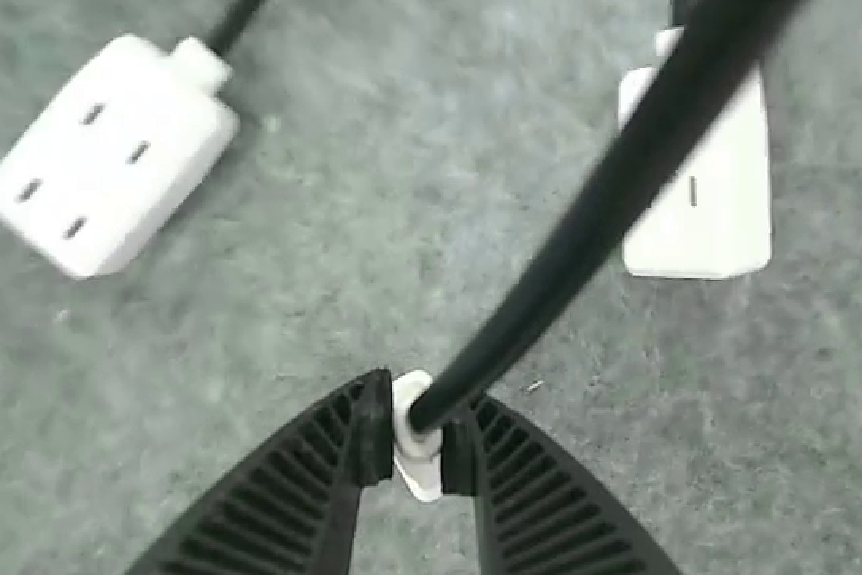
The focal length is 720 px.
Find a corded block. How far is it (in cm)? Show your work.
Location: (107, 150)
Endpoints: (33, 248), (205, 48)
Apparent span = √((205 - 33)² + (248 - 48)²) = 264 px
Physical span ≈ 6.0 cm
Distance from the camera = focal length × physical span / apparent span = 720 × 6.0 / 264 = 16.4 cm
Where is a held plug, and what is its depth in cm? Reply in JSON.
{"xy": [411, 451], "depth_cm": 12.7}
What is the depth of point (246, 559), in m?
0.086
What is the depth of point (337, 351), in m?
0.190
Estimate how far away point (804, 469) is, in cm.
20.5
